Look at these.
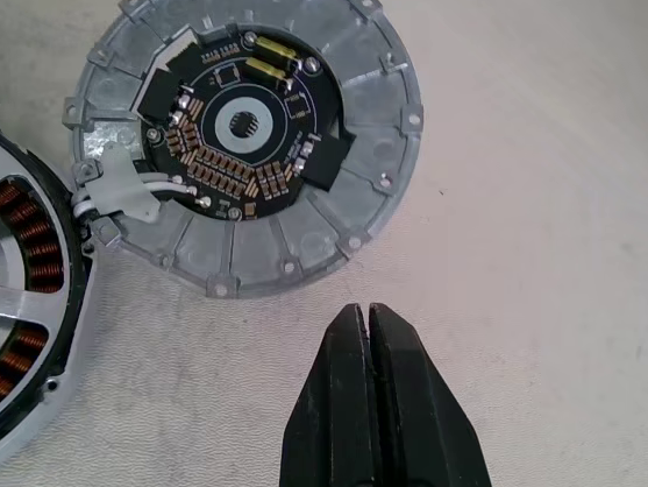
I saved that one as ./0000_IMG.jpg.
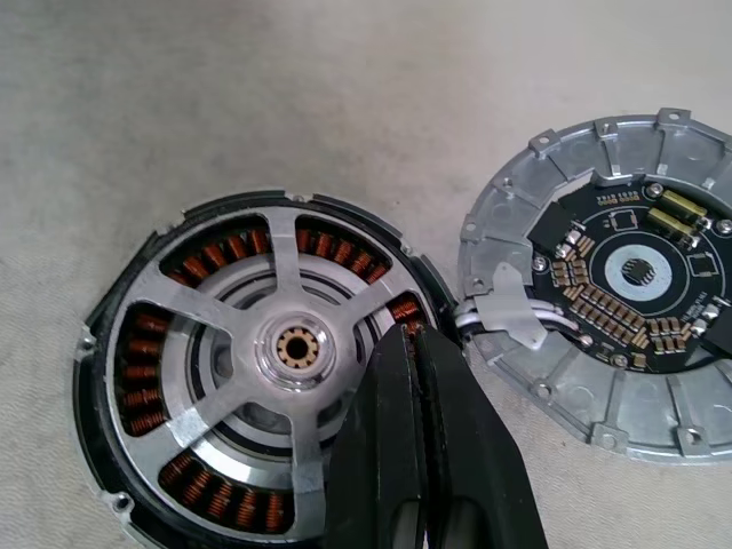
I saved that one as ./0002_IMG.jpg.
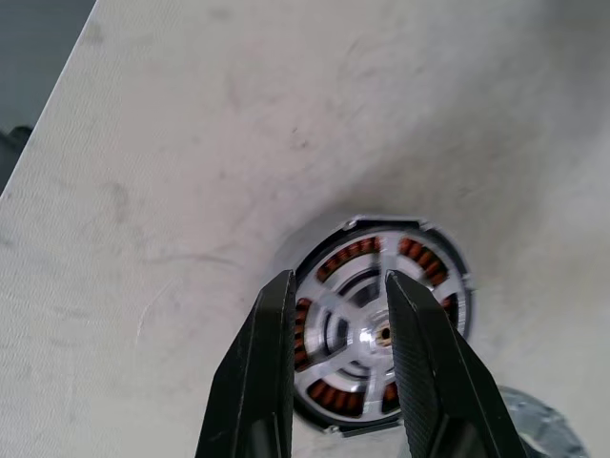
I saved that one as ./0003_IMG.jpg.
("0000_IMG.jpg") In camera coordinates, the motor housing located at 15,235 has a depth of 0.113 meters.
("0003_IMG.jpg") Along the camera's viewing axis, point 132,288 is 0.134 meters out.
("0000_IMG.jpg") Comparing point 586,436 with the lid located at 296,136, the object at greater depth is point 586,436.
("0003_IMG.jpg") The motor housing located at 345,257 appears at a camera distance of 0.128 meters.
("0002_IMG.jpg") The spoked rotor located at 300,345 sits 0.099 meters from the camera.
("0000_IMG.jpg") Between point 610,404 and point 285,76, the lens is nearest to point 285,76.
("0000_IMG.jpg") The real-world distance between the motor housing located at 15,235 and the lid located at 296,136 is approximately 0.076 meters.
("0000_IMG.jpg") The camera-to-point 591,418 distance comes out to 0.197 meters.
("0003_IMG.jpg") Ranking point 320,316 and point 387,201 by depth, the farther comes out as point 387,201.
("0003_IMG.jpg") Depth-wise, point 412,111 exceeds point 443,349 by 0.095 meters.
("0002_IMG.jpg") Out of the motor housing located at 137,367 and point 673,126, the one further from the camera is point 673,126.
